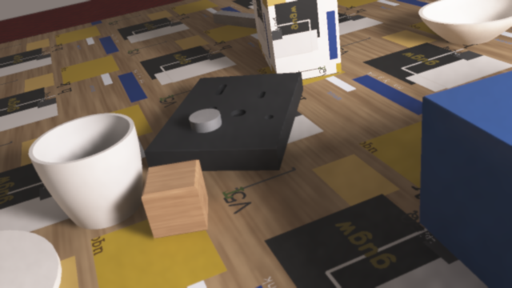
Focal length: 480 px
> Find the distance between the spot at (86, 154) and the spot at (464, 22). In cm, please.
34
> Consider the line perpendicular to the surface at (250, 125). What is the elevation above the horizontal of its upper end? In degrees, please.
90
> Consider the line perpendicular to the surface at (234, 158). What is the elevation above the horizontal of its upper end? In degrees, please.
0
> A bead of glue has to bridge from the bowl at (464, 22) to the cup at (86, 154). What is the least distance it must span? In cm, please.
26
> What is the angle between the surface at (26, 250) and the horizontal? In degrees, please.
0
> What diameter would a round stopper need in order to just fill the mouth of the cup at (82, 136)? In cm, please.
5
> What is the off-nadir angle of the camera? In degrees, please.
61
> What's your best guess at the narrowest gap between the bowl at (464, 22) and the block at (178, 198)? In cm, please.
25
